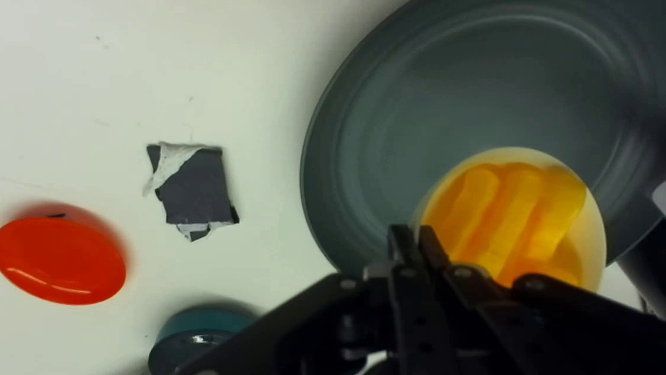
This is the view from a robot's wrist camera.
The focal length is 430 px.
1. In this picture, how far from the camera is point x=624, y=269?
about 34.4 centimetres
2. Could you estimate how far point x=287, y=326 is from the camera?
about 10.2 centimetres
3. how far between point x=467, y=6 and point x=619, y=170
about 16.3 centimetres
